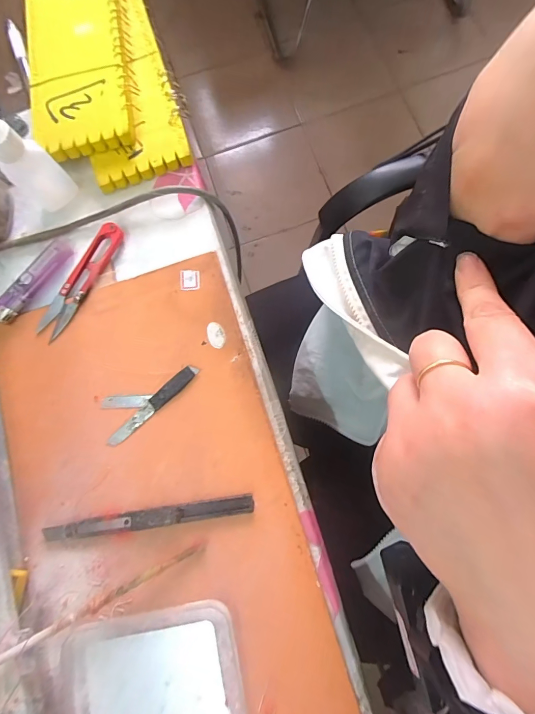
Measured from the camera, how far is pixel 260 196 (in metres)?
1.02

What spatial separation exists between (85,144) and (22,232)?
3.52 inches

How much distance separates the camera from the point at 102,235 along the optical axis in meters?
0.28

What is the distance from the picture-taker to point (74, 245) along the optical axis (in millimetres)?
291

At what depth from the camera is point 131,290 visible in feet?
0.92

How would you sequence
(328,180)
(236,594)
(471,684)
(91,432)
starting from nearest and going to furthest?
(471,684) < (236,594) < (91,432) < (328,180)

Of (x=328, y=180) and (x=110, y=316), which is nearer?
(x=110, y=316)

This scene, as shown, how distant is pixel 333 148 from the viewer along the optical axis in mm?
1042

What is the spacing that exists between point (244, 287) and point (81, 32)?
0.69 meters

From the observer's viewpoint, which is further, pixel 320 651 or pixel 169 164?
pixel 169 164

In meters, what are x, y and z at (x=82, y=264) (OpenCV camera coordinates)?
(-0.147, -0.074, 0.282)

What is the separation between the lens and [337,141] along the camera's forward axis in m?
1.05

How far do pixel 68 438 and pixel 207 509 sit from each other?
0.371 feet

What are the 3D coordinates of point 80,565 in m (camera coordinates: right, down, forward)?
(-0.127, 0.141, 0.255)

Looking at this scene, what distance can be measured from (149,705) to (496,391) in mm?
278

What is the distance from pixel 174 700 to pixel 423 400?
24.5 centimetres

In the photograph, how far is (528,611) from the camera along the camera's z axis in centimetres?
13.5

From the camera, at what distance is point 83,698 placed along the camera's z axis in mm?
243

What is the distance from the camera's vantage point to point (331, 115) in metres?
1.05

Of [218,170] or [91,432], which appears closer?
[91,432]

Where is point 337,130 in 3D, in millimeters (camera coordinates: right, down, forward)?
(206, -675, 1055)

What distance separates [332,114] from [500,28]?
0.53m

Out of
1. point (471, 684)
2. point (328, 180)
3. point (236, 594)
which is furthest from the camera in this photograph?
point (328, 180)
